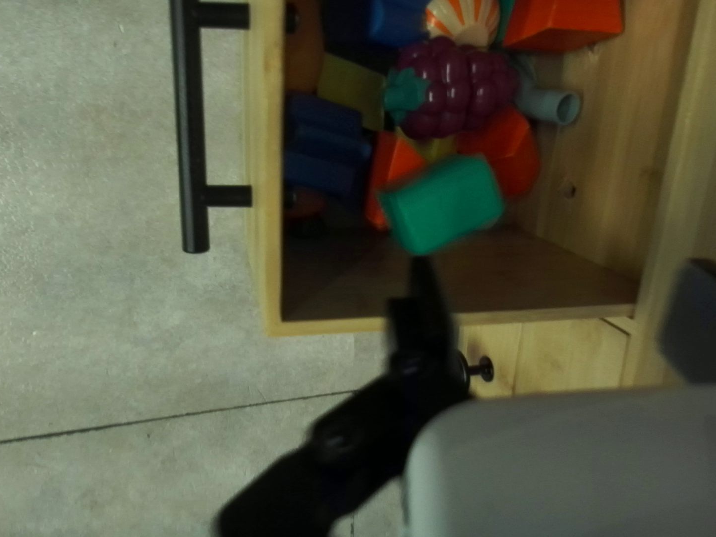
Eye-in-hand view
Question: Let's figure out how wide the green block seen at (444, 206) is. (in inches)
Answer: Close to 1.4 inches.

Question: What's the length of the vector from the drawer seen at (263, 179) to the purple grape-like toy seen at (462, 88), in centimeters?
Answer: Around 12.9 centimeters.

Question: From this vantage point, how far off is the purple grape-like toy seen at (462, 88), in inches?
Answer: 10.2 inches.

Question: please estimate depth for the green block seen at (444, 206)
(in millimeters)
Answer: Close to 247 millimeters.

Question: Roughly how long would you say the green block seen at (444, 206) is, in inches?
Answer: About 2.2 inches.

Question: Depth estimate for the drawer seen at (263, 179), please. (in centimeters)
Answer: Maybe 18.3 centimeters.

